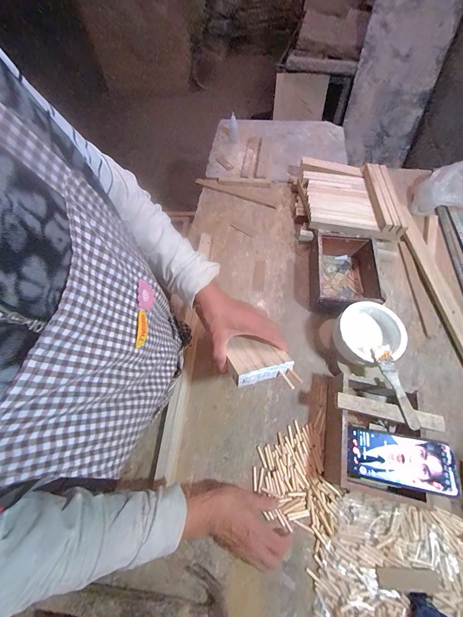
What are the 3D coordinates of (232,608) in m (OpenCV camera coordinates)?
(0.003, 0.477, 0.397)

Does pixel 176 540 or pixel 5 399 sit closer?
pixel 5 399

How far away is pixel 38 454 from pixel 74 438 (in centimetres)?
3.0

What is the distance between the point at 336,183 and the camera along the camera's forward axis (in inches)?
28.51

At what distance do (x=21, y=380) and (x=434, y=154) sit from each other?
1.842 m

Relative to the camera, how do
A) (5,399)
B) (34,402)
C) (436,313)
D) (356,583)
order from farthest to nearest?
(436,313), (356,583), (34,402), (5,399)

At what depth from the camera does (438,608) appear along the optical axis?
14.92 inches

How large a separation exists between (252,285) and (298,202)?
314 mm

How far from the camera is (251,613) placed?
39.6cm

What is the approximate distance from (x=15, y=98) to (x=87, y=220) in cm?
9.2

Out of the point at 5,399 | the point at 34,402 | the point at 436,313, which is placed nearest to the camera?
the point at 5,399

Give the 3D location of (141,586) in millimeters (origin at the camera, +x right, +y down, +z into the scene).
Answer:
(-145, 452, 406)

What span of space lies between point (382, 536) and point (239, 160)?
1.058 m

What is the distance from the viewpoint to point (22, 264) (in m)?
0.182

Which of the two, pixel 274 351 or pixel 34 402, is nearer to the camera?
pixel 34 402

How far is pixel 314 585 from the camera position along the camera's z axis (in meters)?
0.408

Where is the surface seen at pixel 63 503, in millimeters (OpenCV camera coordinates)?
(-225, 263, 337)

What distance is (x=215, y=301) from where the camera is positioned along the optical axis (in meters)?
0.407

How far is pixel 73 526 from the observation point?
1.005 ft

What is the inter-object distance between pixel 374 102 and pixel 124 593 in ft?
7.420

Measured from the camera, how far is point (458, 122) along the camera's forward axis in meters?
1.195

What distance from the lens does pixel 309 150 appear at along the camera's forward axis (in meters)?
0.919

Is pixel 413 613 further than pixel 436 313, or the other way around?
pixel 436 313
